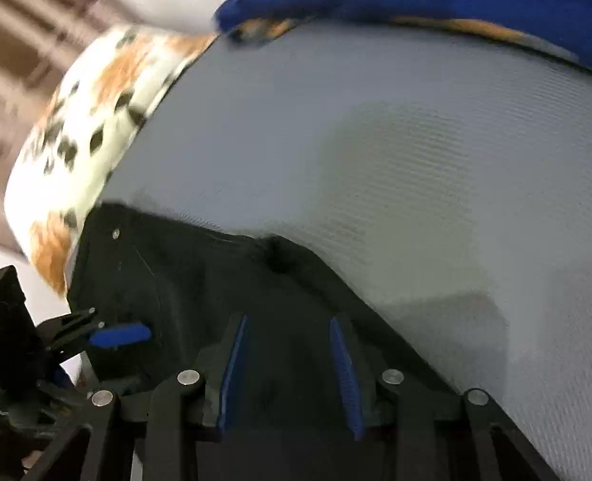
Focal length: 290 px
Which one is farther, camera-wise: the point at (326, 405) or the point at (414, 52)?
The point at (414, 52)

How far into the scene is the point at (136, 430), counting from the camera? (Unit: mm) A rough figure will do.
62 millimeters

Which sits closer to the camera, the point at (381, 309) or the point at (476, 316), in this frame?
The point at (476, 316)

Depth reading at the point at (404, 92)? (Unit: mm) A rough figure will do.
208 millimeters

